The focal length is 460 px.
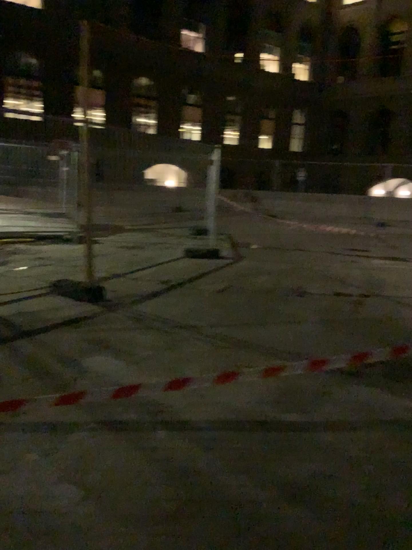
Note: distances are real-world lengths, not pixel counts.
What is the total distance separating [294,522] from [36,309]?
11.2 feet

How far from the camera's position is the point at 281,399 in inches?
118

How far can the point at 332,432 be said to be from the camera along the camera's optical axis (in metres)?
2.62

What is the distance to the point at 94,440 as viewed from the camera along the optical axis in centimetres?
243

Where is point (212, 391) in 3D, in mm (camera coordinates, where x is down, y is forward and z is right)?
(827, 3098, 49)

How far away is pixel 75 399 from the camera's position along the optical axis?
9.41 ft

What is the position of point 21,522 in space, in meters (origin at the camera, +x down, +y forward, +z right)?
(1.02, 1.85, -0.74)

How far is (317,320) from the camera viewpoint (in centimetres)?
459

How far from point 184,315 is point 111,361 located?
126 cm

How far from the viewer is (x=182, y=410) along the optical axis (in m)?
2.80

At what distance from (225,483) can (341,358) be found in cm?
191

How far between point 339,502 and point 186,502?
2.22 feet

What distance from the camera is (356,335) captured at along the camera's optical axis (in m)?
4.27

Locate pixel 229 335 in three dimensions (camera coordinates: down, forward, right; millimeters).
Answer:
(596, 4121, 220)

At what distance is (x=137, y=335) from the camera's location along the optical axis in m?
4.01

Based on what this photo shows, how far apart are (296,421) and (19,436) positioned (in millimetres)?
1570

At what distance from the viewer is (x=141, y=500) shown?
1.99 meters

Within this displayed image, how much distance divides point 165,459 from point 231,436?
426 millimetres
